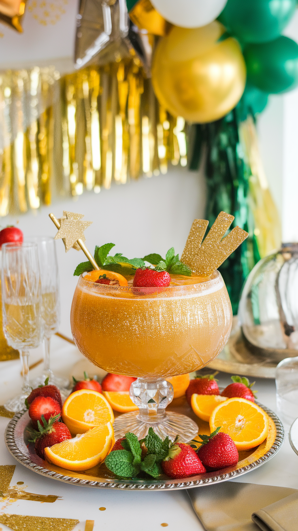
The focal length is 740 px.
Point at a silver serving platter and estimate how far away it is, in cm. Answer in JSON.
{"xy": [139, 483], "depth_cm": 81.6}
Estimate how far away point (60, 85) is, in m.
2.16
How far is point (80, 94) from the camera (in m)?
2.19
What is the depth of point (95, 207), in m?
2.38
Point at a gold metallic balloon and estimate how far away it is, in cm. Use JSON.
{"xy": [199, 73], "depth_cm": 170.3}
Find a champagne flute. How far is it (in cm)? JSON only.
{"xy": [49, 303], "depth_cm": 118.2}
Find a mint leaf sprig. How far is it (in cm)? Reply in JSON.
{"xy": [110, 262], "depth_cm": 95.4}
